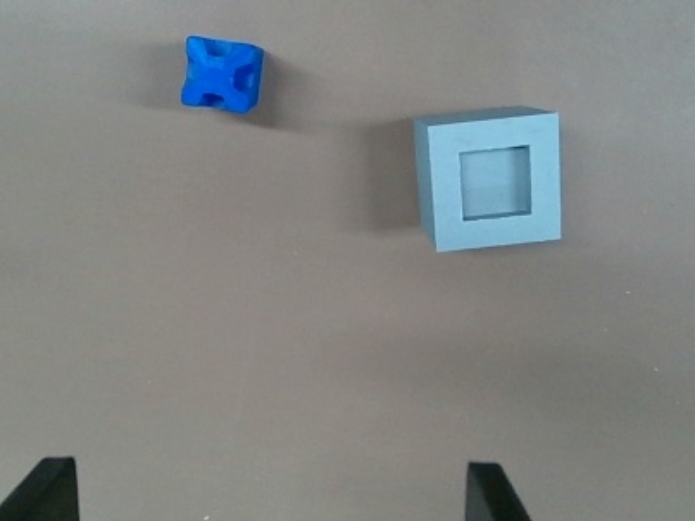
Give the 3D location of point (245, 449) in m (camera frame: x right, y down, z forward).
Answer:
(-0.092, 0.169, 0.602)

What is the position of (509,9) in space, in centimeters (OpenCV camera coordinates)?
(12.5, -19.4, 50.8)

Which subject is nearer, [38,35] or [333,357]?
[38,35]

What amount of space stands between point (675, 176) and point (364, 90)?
26.7cm

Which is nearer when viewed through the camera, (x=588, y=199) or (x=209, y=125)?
(x=209, y=125)

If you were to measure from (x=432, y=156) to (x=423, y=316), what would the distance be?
167mm

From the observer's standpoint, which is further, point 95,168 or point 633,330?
point 633,330

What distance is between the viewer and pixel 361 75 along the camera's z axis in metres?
0.516

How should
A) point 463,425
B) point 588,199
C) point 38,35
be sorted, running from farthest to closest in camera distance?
point 463,425 > point 588,199 > point 38,35

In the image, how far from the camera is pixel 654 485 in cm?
63.5

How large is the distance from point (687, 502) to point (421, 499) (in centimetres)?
25.2

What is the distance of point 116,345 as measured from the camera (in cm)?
56.8

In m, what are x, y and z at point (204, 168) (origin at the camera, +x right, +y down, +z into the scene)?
(-0.115, -0.075, 0.530)

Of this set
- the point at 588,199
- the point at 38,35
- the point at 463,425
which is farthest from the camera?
the point at 463,425

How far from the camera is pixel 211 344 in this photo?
1.877ft

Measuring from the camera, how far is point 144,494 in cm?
60.9

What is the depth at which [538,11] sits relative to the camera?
509 mm

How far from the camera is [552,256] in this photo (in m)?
0.566

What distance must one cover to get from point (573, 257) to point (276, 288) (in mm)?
252

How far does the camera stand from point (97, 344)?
56.6 cm

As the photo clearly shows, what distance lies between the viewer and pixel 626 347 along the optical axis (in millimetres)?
594

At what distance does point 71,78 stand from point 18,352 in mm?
240
